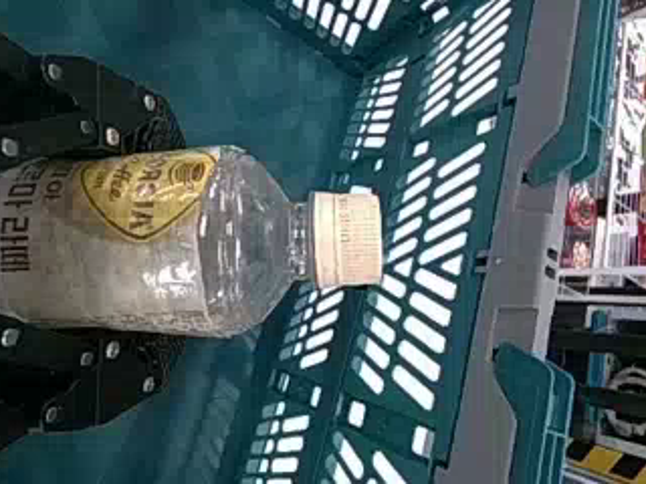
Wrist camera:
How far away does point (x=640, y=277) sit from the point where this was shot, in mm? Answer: 968 millimetres from the camera.
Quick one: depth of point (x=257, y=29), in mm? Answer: I'd estimate 382 millimetres.
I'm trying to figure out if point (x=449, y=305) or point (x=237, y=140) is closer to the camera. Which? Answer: Point (x=449, y=305), it seems.
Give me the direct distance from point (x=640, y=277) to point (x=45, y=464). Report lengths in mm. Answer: The distance is about 1139 millimetres.
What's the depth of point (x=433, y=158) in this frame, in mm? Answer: Estimated at 271 millimetres.
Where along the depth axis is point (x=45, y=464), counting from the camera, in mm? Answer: 286 millimetres or so.
